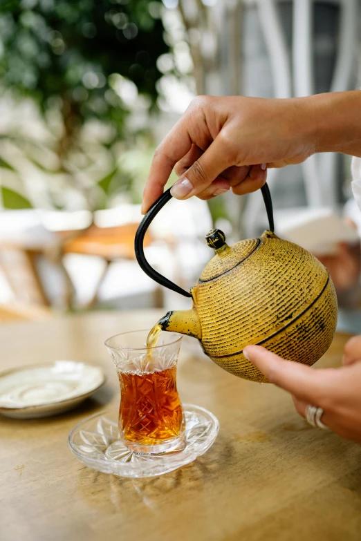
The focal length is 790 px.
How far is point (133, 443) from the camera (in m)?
0.624
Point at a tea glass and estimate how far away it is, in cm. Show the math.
Pixel: (148, 392)
Edges: (140, 331), (156, 453)
Span in pixels = sqrt((156 - 140)^2 + (453 - 331)^2) = 123 px
Actual span: about 9.8 cm
Distance from the camera = focal length * actual span / span in pixels = 790 * 9.8 / 123 = 62.9 cm
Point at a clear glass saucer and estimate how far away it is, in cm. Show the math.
Pixel: (130, 463)
Edges: (72, 451), (214, 439)
Span in pixels = sqrt((214 - 72)^2 + (451 - 439)^2) = 143 px
Actual span: about 11.4 cm
Distance from the camera = focal length * actual span / span in pixels = 790 * 11.4 / 143 = 63.0 cm
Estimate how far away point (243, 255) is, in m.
0.612
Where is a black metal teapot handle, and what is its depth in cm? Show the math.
Pixel: (151, 219)
Edges: (135, 256), (270, 197)
Span in pixels = sqrt((270 - 135)^2 + (256 - 197)^2) = 147 px
Actual span: about 11.7 cm
Distance from the camera = focal length * actual span / span in pixels = 790 * 11.7 / 147 = 62.9 cm
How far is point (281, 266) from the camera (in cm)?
59.7
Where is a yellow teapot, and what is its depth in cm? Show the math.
Pixel: (252, 299)
Edges: (136, 256), (334, 328)
Span in pixels = sqrt((334 - 136)^2 + (328 - 256)^2) = 211 px
Actual span: about 16.0 cm
Distance from the camera = focal length * actual span / span in pixels = 790 * 16.0 / 211 = 59.9 cm
